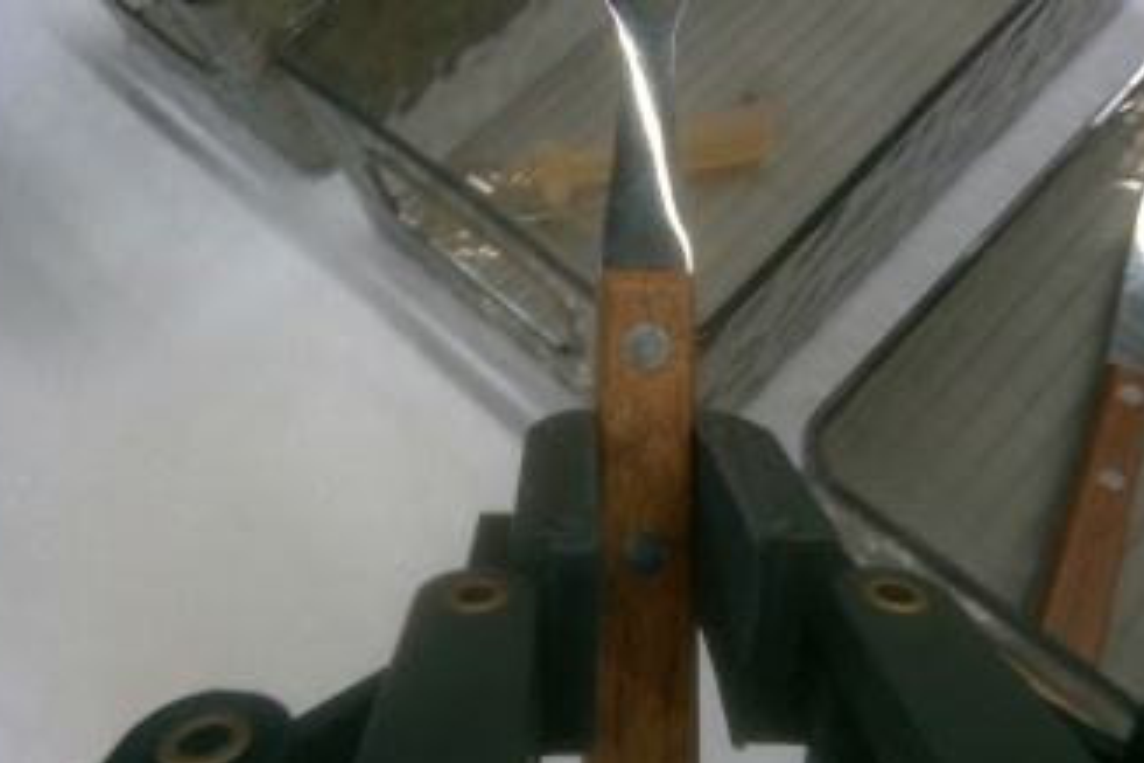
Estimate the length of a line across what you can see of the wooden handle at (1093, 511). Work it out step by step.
Actual size ≈ 1.5 cm
Endpoints: (1072, 506), (1129, 521)
Size in pixels = √((1129 - 1072)² + (521 - 506)²) = 59 px
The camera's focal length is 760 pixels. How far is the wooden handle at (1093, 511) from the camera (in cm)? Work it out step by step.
Depth = focal length · actual size / size in pixels = 760 · 1.5 / 59 = 19.3 cm
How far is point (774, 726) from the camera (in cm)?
7.4
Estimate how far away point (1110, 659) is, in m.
0.190
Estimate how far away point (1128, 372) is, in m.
0.212
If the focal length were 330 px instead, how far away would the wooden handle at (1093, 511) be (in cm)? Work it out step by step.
Depth = focal length · actual size / size in pixels = 330 · 1.5 / 59 = 8.4 cm
